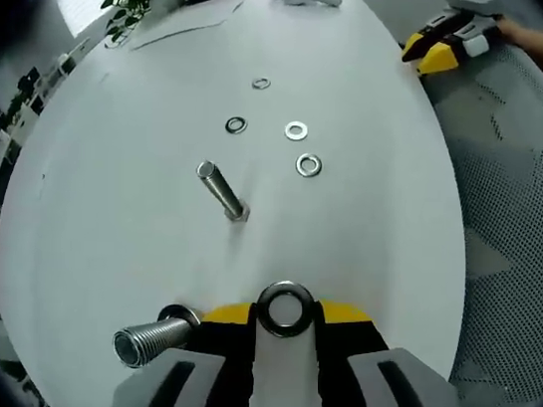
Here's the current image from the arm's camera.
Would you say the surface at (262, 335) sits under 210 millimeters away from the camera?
yes

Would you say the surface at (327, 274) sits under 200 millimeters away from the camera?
yes

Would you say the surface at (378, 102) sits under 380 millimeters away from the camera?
yes

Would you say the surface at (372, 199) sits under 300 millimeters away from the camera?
yes

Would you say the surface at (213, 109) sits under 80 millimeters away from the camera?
no

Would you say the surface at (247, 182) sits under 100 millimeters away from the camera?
no

